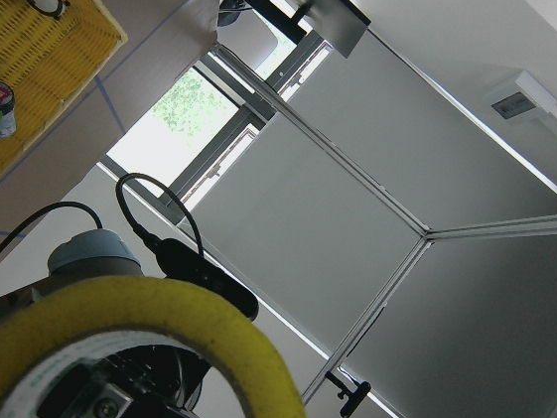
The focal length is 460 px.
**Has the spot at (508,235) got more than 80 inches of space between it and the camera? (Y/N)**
N

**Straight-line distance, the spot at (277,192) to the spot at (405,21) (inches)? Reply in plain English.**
I'd say 51.0 inches.

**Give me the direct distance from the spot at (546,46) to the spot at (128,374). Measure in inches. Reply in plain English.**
Approximately 102.9 inches.

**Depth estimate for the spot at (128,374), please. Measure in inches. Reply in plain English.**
8.3 inches or so.

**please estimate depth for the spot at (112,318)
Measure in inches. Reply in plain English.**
5.3 inches from the camera.

